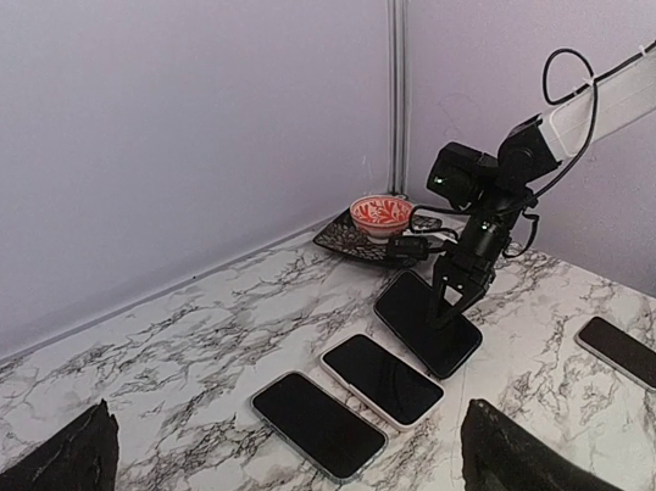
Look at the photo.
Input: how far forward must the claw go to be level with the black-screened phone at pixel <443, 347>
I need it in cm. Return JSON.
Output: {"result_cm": 29.3}
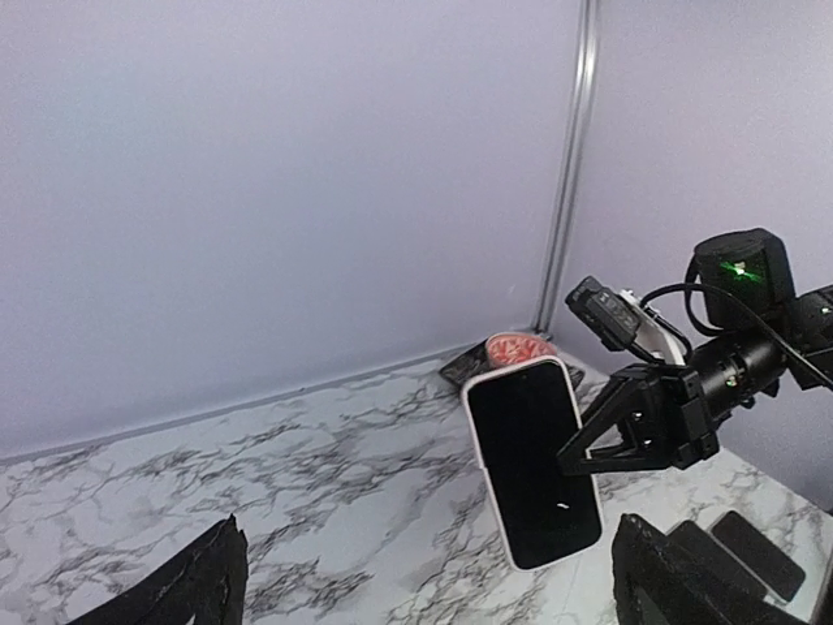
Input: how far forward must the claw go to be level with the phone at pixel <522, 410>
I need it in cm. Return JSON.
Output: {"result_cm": 17.4}
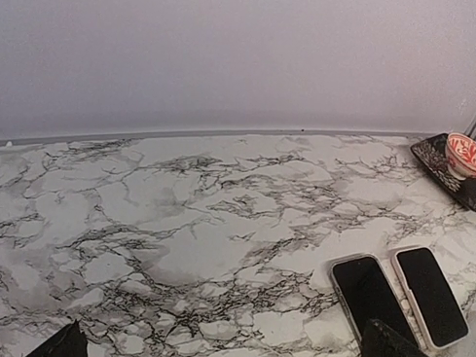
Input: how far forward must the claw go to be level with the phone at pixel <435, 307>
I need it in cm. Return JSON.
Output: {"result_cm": 17.4}
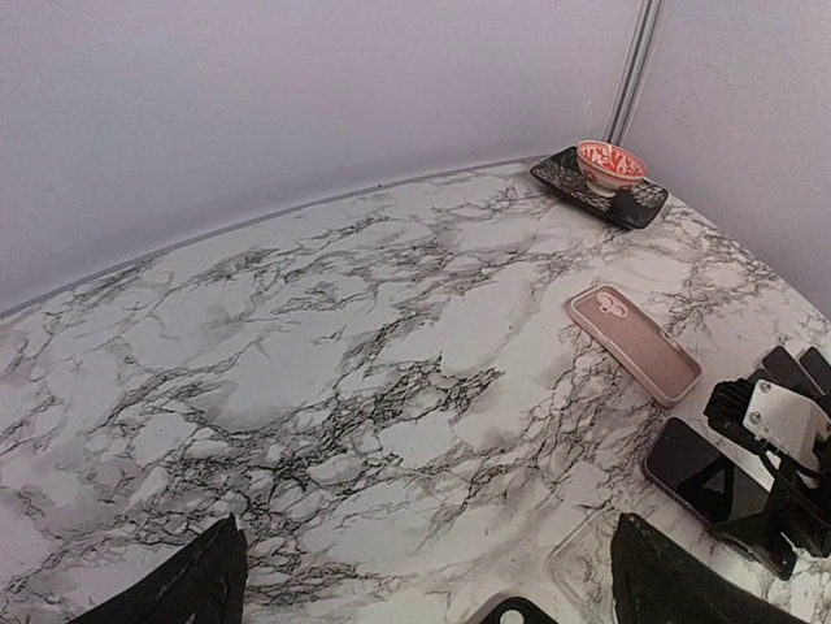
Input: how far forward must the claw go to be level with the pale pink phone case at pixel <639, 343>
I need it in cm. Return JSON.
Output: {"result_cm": 30.5}
